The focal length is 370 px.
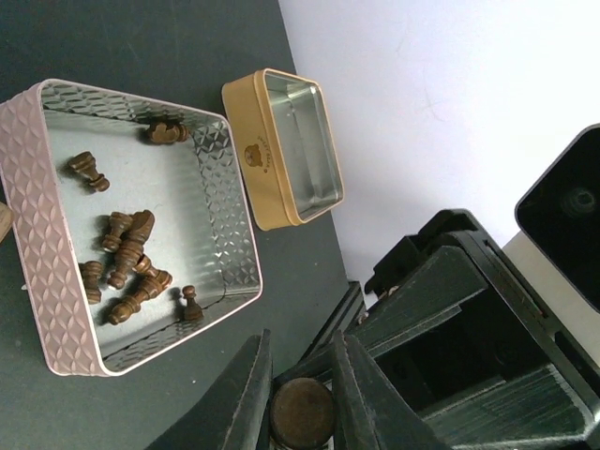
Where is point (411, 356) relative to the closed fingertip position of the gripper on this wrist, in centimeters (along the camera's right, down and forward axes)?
(4.4, 1.9, 5.2)

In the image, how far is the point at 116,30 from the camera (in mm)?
301

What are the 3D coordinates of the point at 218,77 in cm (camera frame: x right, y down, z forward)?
(-9.5, -17.4, 42.3)

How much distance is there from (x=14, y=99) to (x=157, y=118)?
0.11m

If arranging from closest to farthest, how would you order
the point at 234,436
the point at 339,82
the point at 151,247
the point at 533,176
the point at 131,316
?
the point at 234,436 → the point at 131,316 → the point at 151,247 → the point at 533,176 → the point at 339,82

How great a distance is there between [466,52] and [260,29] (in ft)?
1.06

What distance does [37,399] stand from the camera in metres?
0.21

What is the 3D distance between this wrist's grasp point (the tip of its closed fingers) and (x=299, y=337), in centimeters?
42.1

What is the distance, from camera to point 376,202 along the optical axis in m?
0.69

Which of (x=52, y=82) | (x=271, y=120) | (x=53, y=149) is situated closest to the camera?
(x=52, y=82)

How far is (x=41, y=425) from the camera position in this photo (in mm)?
212

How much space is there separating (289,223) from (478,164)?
0.37 meters

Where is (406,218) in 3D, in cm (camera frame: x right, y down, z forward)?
(19.3, -1.6, 67.4)

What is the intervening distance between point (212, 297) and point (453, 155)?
0.47 meters

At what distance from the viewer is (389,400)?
0.06 meters

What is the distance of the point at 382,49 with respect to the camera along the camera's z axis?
0.62m

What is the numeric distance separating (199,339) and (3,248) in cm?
17.4

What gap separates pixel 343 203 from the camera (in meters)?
0.71

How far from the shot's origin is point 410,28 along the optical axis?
0.59 meters

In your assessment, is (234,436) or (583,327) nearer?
(234,436)

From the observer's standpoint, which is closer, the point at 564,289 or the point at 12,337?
the point at 564,289

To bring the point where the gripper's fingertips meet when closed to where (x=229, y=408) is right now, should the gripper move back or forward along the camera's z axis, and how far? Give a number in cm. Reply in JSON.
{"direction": "back", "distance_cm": 3.8}

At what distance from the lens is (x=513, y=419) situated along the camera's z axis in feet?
0.32

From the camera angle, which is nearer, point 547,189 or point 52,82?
point 547,189

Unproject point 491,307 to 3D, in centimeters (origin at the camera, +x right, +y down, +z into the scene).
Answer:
(6.3, 2.6, 12.0)

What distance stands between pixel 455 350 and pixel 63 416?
0.23 metres

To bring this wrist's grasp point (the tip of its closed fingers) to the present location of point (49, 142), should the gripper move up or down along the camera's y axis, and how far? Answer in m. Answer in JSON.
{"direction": "up", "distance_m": 0.078}
